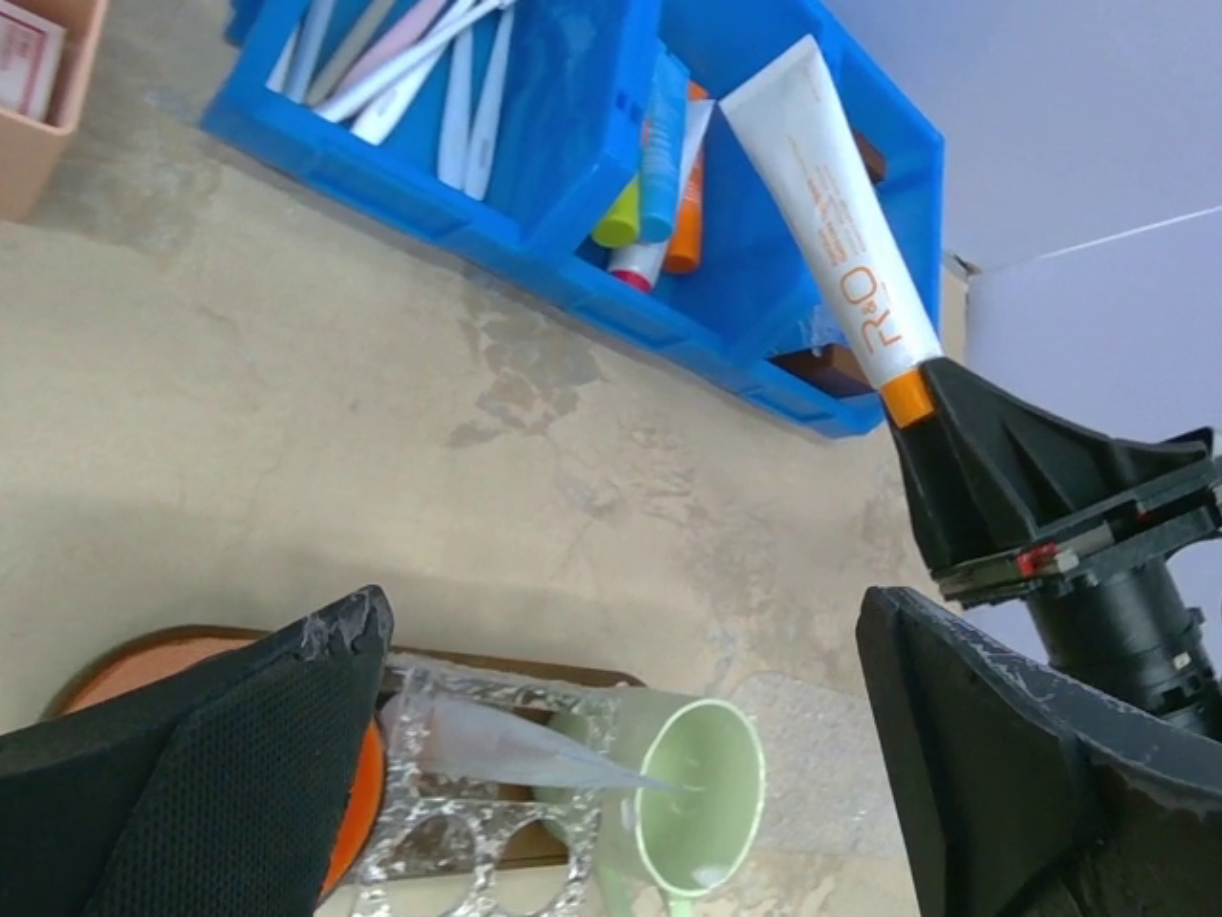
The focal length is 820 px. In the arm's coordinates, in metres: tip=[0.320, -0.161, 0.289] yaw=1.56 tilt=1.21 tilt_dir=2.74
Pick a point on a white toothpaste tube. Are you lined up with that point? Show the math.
White toothpaste tube: at (781, 109)
Where the gripper would land if lowered vertically: (183, 622)
Error right in the image ≈ 0.152 m
Error up in the image ≈ 0.219 m
Image right, in the arm's axes = (cos(yaw), sin(yaw)) = (cos(1.56), sin(1.56)) = (0.011, 1.000)
Image up, in the arm's axes = (-sin(yaw), cos(yaw)) = (-1.000, 0.011)
Move = error right × image right + error up × image up = 0.152 × (0.011, 1.000) + 0.219 × (-1.000, 0.011) = (-0.217, 0.154) m
Target = tip + move = (0.320, -0.161) + (-0.217, 0.154) = (0.103, -0.007) m
Length of the move = √((-0.217)² + 0.154²) = 0.266 m
Lined up (within 0.02 m)? 0.266 ≥ 0.02, so no
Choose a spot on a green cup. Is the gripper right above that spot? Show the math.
Green cup: at (674, 835)
Where the gripper would land if lowered vertically: (183, 622)
Error right in the image ≈ 0.211 m
Error up in the image ≈ -0.102 m
Image right, in the arm's axes = (cos(yaw), sin(yaw)) = (cos(1.56), sin(1.56)) = (0.011, 1.000)
Image up, in the arm's axes = (-sin(yaw), cos(yaw)) = (-1.000, 0.011)
Move = error right × image right + error up × image up = 0.211 × (0.011, 1.000) + (-0.102) × (-1.000, 0.011) = (0.104, 0.210) m
Target = tip + move = (0.320, -0.161) + (0.104, 0.210) = (0.424, 0.049) m
Length of the move = √(0.104² + 0.210²) = 0.234 m
Lined up (within 0.02 m)? 0.234 ≥ 0.02, so no
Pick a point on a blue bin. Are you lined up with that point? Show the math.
Blue bin: at (724, 316)
Where the gripper would land if lowered vertically: (183, 622)
Error right in the image ≈ 0.266 m
Error up in the image ≈ 0.196 m
Image right, in the arm's axes = (cos(yaw), sin(yaw)) = (cos(1.56), sin(1.56)) = (0.011, 1.000)
Image up, in the arm's axes = (-sin(yaw), cos(yaw)) = (-1.000, 0.011)
Move = error right × image right + error up × image up = 0.266 × (0.011, 1.000) + 0.196 × (-1.000, 0.011) = (-0.193, 0.268) m
Target = tip + move = (0.320, -0.161) + (-0.193, 0.268) = (0.127, 0.107) m
Length of the move = √((-0.193)² + 0.268²) = 0.330 m
Lined up (within 0.02 m)? 0.330 ≥ 0.02, so no
